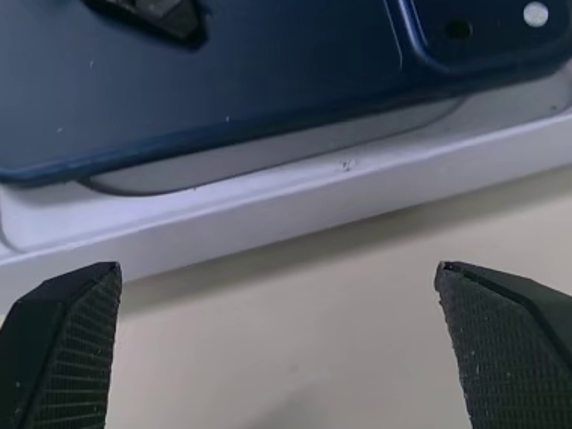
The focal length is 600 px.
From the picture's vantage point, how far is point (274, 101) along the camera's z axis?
0.484 ft

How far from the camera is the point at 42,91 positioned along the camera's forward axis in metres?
0.147

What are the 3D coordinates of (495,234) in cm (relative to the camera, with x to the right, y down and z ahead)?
(5.7, 0.5, 16.8)

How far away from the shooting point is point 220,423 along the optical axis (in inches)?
5.29

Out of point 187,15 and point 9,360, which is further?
point 187,15

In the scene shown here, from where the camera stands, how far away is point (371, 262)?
162mm

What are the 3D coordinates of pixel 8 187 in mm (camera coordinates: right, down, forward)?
(-75, -8, 155)

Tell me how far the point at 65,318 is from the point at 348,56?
4.12 inches

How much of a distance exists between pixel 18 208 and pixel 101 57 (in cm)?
4.5

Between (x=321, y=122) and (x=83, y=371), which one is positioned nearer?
(x=83, y=371)

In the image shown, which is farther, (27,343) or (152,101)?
(152,101)

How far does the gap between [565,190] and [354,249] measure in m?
0.064

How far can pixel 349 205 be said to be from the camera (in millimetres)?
160

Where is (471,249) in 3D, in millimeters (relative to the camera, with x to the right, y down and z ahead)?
(50, 9, 164)

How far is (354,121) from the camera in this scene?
0.522 feet

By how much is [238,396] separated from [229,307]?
0.080 feet

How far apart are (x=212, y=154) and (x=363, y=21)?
5.0cm

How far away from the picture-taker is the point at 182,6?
0.491 ft

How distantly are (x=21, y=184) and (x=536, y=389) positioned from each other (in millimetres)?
122

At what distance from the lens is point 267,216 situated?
15.1 centimetres

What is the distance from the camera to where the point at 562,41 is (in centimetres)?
15.5
